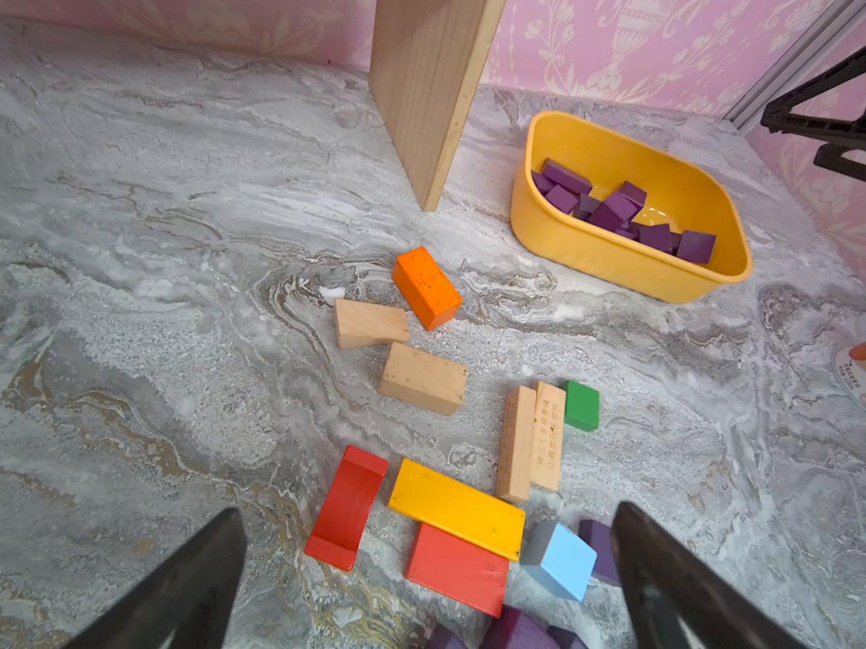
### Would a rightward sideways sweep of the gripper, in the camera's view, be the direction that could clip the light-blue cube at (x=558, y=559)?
Yes.

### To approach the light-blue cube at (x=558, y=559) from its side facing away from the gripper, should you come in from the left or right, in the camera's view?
Right.

